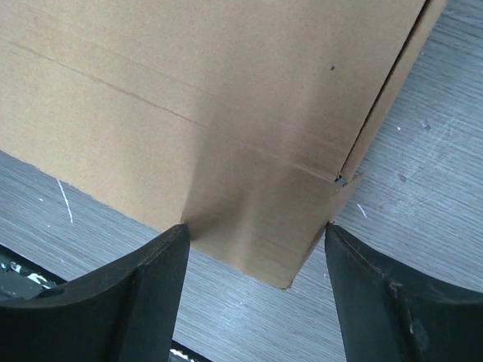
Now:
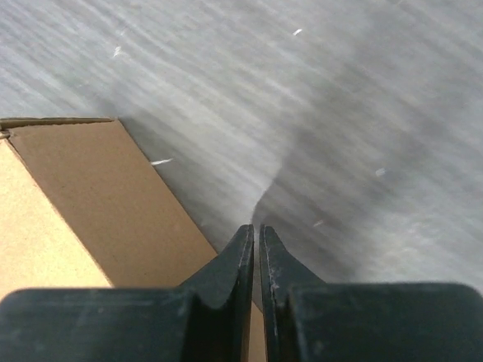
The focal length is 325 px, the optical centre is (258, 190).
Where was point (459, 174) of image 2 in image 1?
out of view
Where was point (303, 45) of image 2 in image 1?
out of view
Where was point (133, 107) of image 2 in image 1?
out of view
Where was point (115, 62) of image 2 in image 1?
out of view
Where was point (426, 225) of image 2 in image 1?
out of view
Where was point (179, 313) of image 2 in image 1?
on the gripper
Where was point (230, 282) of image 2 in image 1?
on the gripper
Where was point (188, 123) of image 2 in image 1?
out of view
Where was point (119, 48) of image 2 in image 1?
out of view
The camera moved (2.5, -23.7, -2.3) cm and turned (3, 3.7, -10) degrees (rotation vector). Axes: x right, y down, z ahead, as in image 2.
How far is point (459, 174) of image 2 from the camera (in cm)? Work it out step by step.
Match in image 1: out of view, so can't triangulate
Estimated depth: about 13.0 cm
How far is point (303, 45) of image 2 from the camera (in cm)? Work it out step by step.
Match in image 1: out of view, so can't triangulate
Estimated depth: about 13.3 cm
